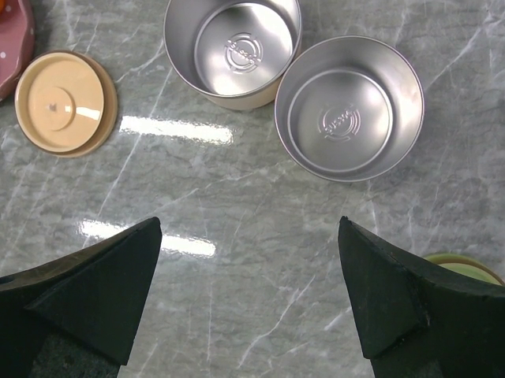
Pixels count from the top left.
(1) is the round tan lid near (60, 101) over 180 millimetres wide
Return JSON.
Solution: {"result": false}
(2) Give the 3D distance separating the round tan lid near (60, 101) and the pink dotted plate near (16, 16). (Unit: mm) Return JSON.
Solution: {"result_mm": 104}
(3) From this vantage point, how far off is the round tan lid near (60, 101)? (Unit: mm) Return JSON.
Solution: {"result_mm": 332}
